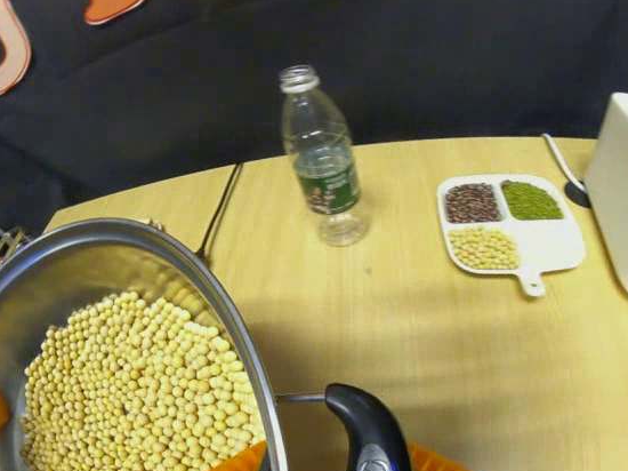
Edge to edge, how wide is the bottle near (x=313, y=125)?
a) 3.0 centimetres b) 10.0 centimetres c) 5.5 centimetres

c) 5.5 centimetres

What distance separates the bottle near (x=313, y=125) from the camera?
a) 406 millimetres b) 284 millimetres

b) 284 millimetres

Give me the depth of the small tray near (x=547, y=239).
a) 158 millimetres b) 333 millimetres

b) 333 millimetres

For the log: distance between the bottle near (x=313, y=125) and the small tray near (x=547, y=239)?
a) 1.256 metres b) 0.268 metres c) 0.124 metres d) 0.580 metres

b) 0.268 metres

